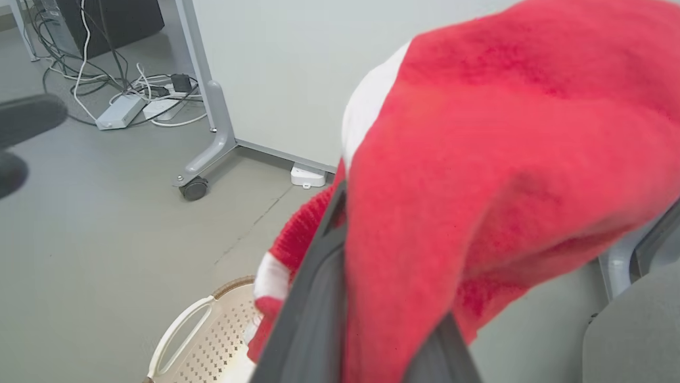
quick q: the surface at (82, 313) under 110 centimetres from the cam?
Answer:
yes
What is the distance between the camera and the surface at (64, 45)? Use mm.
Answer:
1470 millimetres
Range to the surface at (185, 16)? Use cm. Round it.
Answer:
69 centimetres
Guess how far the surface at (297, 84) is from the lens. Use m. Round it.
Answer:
0.68 metres
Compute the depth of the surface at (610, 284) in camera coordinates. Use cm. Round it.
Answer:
56 centimetres
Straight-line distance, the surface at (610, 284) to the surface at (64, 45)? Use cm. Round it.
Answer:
215 centimetres
